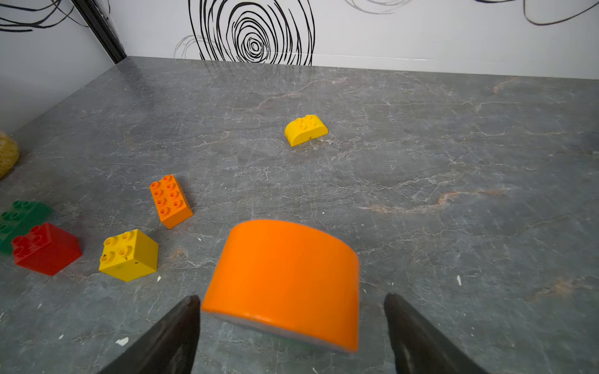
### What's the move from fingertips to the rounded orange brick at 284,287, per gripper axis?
Left by 0 cm / up by 3 cm / back by 2 cm.

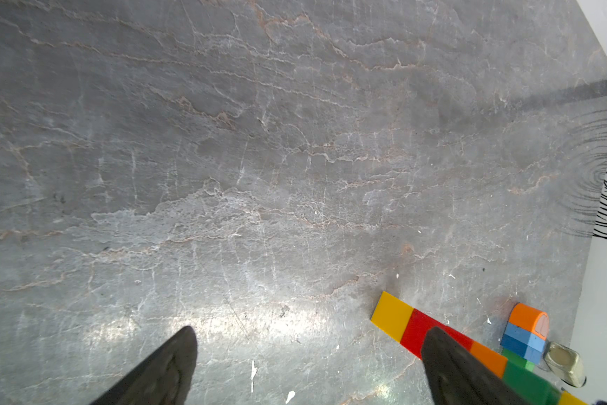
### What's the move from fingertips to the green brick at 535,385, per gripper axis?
Right by 12 cm / down by 5 cm / forward by 1 cm.

